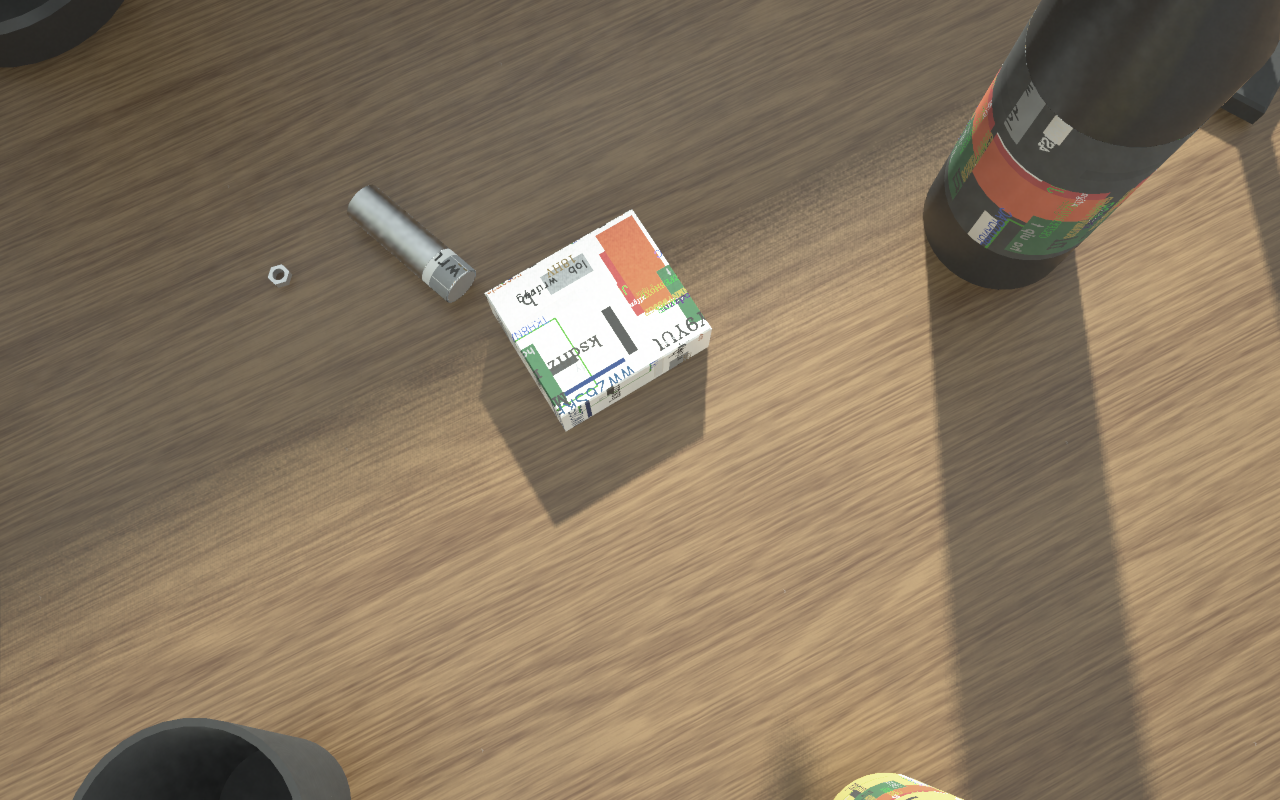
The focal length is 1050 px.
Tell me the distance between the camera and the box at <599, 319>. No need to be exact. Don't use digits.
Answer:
fifty centimetres
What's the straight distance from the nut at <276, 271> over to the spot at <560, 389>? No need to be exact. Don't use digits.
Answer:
seventeen centimetres
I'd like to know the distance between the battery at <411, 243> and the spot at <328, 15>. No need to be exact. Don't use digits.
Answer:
sixteen centimetres
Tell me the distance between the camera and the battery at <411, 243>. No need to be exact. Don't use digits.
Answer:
fifty-two centimetres
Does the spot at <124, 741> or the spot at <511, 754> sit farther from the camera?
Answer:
the spot at <511, 754>
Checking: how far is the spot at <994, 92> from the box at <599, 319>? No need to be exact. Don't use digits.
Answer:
twenty centimetres
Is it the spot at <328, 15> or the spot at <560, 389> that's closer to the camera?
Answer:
the spot at <560, 389>
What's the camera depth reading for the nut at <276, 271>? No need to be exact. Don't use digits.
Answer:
fifty-three centimetres
